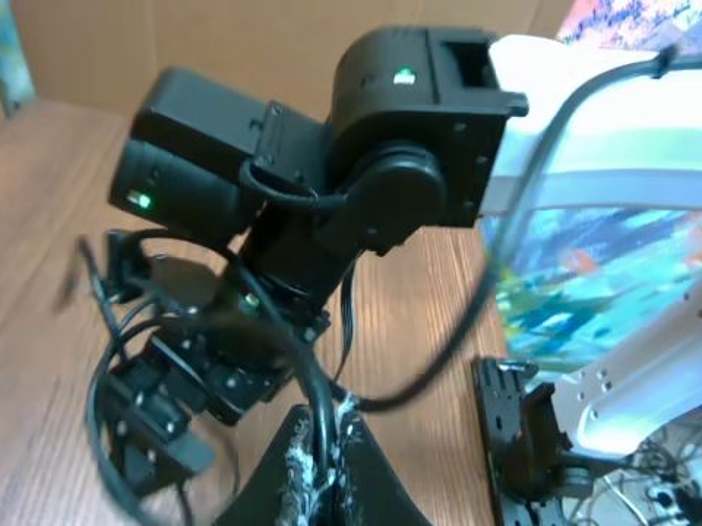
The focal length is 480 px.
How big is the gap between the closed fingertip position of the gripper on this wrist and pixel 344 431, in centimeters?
1.5

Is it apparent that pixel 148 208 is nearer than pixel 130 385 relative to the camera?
Yes

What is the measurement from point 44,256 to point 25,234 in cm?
4.9

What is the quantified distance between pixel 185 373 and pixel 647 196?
0.756ft

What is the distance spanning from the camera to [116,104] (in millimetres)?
813

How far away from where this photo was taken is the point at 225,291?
0.830ft

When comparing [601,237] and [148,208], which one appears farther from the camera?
[601,237]

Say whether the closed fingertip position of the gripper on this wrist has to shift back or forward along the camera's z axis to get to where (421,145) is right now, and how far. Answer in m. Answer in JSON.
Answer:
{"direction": "forward", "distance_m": 0.084}

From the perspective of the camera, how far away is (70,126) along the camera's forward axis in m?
0.773

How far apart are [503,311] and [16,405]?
3.596 ft

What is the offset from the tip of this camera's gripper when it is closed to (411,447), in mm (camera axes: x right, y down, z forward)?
(74, 178, 451)

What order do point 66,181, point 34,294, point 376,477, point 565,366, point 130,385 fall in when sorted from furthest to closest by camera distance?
1. point 565,366
2. point 66,181
3. point 34,294
4. point 130,385
5. point 376,477

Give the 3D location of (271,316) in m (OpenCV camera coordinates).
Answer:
(-0.041, 0.027, 0.242)

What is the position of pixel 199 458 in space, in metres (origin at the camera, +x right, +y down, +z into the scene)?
(-0.075, 0.096, 0.231)

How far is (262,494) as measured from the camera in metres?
0.061

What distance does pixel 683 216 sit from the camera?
1.006 meters

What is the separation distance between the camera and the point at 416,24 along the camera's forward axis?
2.302ft

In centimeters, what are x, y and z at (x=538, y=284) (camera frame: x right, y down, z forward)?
(46.3, 5.2, 118.8)

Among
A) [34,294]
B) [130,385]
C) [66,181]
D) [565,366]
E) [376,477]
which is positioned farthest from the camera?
[565,366]

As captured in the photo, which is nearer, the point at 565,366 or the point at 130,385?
the point at 130,385

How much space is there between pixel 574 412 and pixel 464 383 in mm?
235

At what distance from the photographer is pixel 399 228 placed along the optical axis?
19.7cm

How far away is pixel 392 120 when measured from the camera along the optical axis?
173 millimetres

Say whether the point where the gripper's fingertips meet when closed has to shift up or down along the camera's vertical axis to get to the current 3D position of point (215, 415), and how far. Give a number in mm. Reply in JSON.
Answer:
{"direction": "down", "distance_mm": 44}

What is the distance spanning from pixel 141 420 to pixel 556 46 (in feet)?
0.844

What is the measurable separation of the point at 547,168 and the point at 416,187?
5.6cm

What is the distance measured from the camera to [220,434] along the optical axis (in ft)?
1.656
